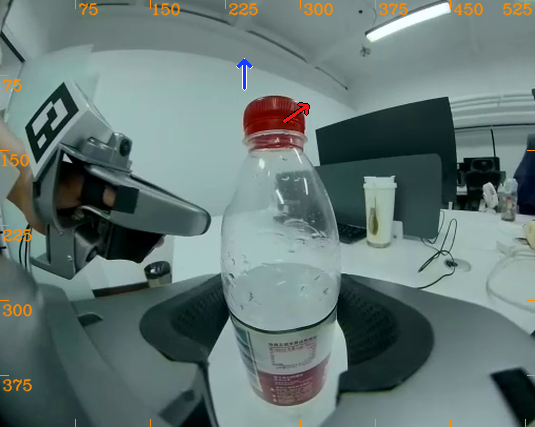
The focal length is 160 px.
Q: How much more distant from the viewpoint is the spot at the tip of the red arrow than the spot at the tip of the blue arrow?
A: 0.55 meters.
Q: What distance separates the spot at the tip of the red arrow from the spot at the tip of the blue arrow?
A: 1.11 meters.
